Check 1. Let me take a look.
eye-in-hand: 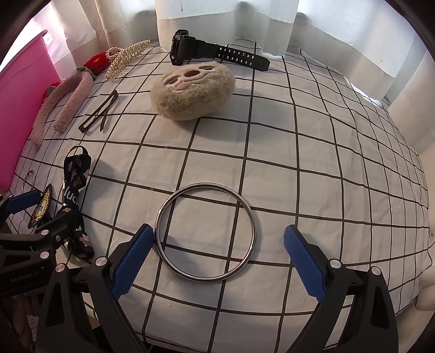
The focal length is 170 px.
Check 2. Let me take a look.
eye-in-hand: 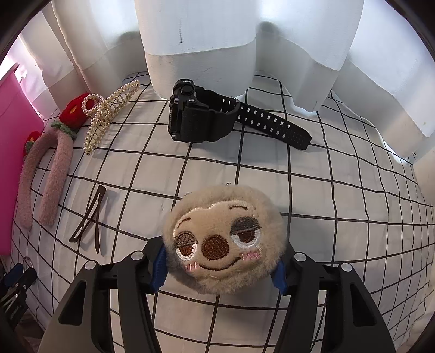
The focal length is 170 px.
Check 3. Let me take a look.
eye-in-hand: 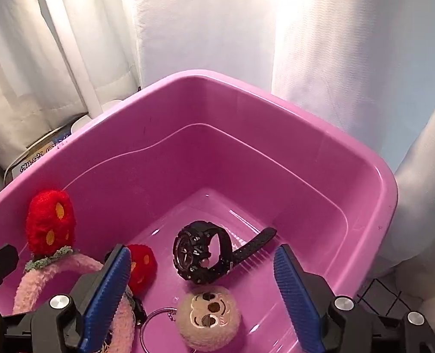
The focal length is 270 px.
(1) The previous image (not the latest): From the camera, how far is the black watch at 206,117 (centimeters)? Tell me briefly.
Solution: The black watch at 206,117 sits about 11.2 centimetres away.
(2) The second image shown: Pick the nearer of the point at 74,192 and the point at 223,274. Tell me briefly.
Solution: It looks like the point at 223,274 is nearer.
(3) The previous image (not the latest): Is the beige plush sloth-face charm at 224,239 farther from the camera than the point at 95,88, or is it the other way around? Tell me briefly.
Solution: That's the point at 95,88.
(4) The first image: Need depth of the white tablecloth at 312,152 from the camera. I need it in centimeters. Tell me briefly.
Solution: About 13.4 centimetres.
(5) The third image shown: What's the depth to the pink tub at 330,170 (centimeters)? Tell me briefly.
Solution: Estimated at 21.7 centimetres.
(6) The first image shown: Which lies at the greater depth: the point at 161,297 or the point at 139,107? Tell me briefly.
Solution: the point at 139,107
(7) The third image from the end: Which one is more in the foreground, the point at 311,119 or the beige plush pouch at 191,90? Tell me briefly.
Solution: The beige plush pouch at 191,90 is nearer the lens.
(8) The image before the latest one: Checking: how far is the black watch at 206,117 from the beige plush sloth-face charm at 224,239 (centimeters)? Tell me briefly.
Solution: It comes to 8.2 centimetres.
